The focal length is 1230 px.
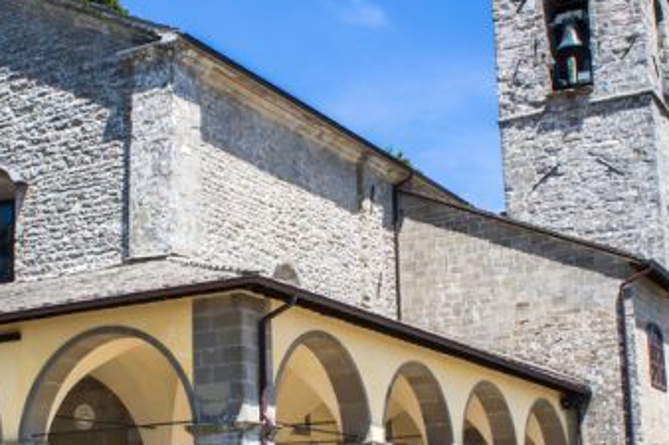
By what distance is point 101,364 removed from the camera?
1422 centimetres

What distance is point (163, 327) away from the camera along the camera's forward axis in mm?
11607

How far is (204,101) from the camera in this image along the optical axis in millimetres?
16052

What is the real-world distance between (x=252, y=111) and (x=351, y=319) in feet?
17.4

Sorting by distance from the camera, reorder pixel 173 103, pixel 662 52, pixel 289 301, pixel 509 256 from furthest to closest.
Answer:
pixel 662 52 > pixel 509 256 > pixel 173 103 > pixel 289 301

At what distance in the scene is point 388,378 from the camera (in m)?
13.8

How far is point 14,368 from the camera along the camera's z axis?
40.6ft

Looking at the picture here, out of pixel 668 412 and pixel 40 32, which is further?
pixel 668 412

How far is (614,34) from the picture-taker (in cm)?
2280

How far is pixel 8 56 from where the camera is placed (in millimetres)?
17073

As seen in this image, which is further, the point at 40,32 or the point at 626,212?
the point at 626,212

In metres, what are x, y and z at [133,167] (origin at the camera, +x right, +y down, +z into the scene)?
(-2.53, -0.70, 15.32)

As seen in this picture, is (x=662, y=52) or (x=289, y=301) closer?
(x=289, y=301)

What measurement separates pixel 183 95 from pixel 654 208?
996 cm

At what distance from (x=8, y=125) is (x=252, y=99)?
3424mm

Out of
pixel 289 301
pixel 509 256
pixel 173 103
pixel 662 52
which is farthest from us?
pixel 662 52

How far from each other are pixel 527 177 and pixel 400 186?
3.03 meters

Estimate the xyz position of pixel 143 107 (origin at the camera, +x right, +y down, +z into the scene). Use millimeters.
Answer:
(-2434, -1466, 15513)

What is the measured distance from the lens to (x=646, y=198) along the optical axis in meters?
22.0

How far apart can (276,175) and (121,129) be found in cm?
264

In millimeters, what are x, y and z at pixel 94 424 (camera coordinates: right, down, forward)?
(-3000, 2524, 15060)

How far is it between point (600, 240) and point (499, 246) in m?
3.20

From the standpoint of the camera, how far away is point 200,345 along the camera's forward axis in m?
11.4
